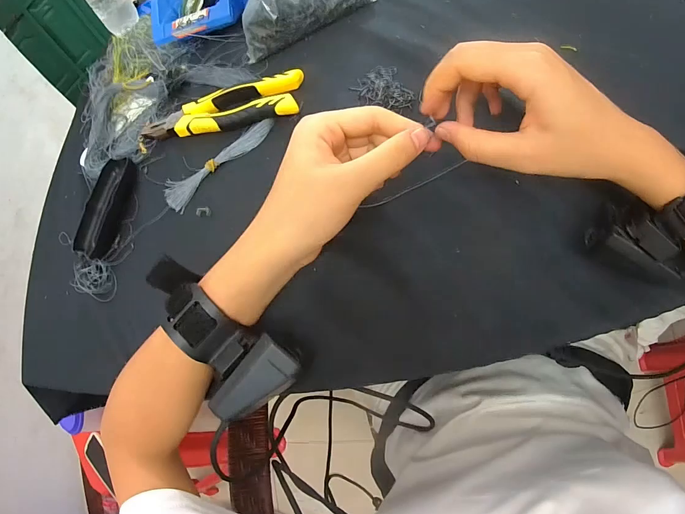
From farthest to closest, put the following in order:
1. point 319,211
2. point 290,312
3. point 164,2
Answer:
point 164,2, point 290,312, point 319,211

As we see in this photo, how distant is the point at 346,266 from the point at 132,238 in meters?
0.224

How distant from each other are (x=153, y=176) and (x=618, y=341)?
1.895 feet

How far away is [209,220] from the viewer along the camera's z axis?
31.0 centimetres

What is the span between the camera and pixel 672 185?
0.467 feet

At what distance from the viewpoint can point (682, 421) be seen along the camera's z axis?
0.559 metres

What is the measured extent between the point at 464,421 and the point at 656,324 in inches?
26.39

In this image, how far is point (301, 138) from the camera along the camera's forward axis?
20.7cm

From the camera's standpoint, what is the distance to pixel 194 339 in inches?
8.12

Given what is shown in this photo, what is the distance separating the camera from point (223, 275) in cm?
21.1

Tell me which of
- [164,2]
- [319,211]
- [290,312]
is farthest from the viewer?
[164,2]

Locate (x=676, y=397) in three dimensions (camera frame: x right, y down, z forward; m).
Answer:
(0.784, 0.360, 0.590)

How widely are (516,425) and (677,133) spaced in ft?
0.995

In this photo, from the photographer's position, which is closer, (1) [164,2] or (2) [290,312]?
(2) [290,312]

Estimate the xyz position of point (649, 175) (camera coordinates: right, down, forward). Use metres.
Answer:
(0.160, -0.042, 0.147)

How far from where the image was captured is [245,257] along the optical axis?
209 mm

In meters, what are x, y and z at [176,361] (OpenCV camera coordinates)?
(-0.107, 0.066, 0.219)

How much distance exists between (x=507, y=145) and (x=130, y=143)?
1.290 feet

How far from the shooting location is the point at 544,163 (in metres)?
0.168

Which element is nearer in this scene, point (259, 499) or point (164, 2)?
point (259, 499)

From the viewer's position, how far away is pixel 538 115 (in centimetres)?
15.8

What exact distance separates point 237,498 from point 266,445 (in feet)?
0.202
